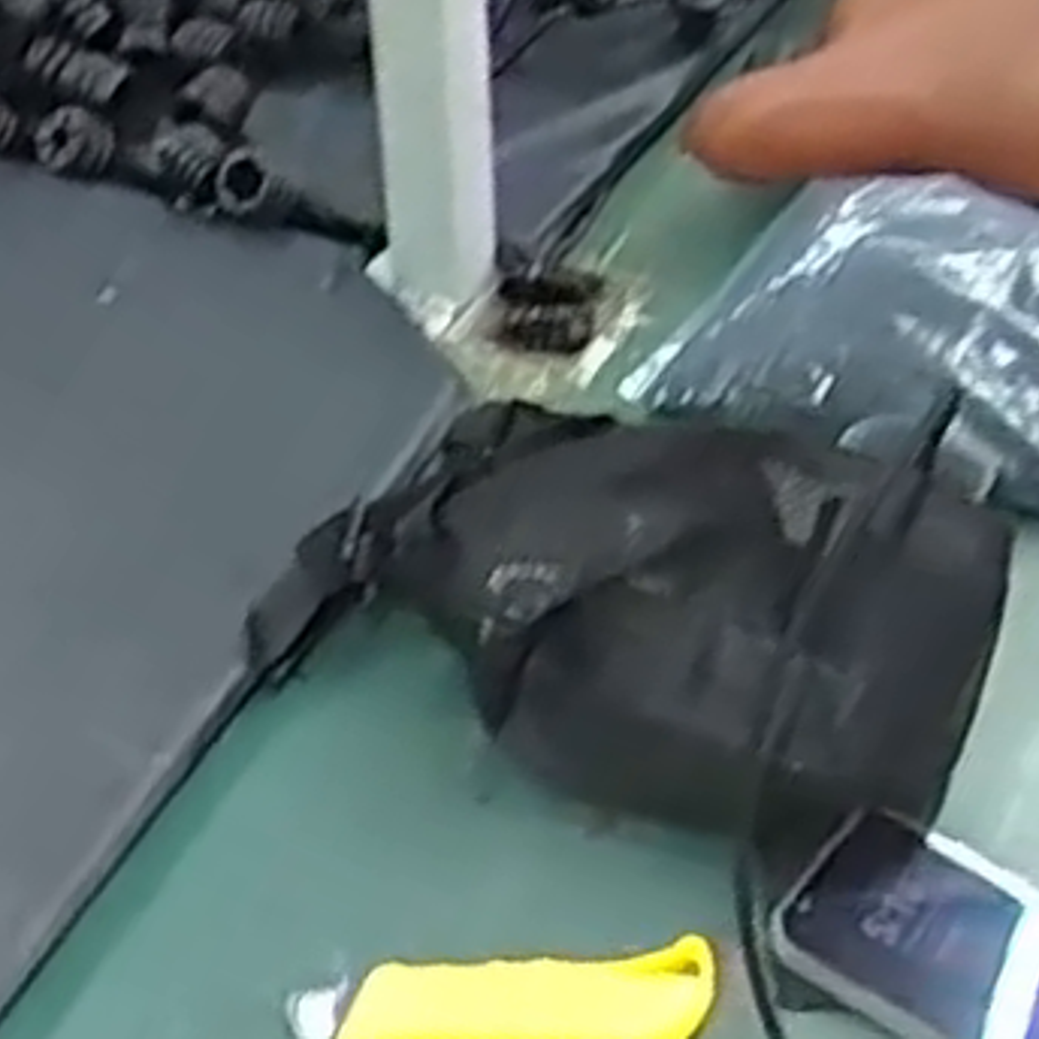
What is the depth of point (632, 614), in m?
0.692
